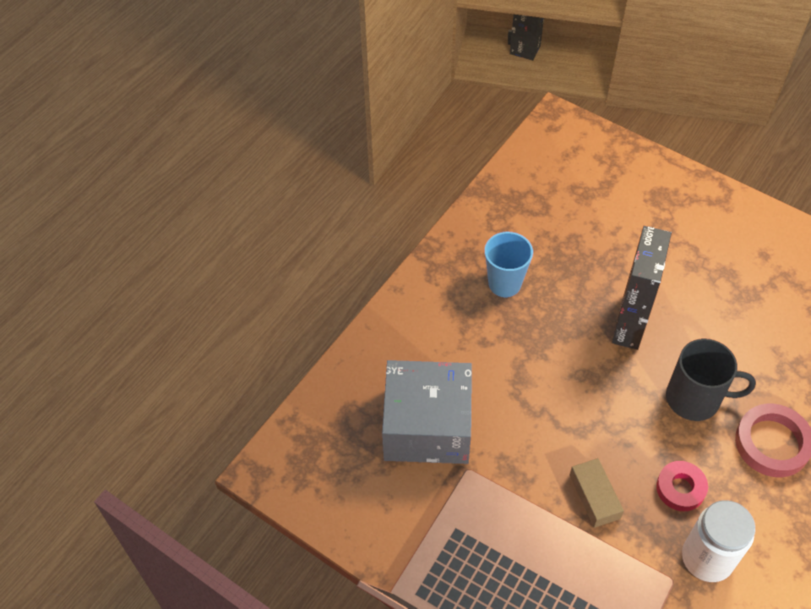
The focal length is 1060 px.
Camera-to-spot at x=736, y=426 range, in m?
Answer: Around 1.59 m
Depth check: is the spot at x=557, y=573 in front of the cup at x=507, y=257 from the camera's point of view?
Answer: Yes
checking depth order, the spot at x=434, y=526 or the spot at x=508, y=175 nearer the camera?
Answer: The spot at x=434, y=526
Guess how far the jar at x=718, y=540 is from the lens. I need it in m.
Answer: Around 1.36 m
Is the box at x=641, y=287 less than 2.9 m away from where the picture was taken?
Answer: Yes
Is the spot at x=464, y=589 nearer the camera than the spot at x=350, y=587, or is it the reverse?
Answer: The spot at x=464, y=589
